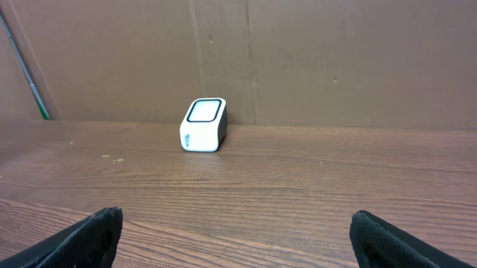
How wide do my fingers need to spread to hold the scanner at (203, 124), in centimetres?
10.8 centimetres.
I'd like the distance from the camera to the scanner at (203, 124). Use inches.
20.9 inches.
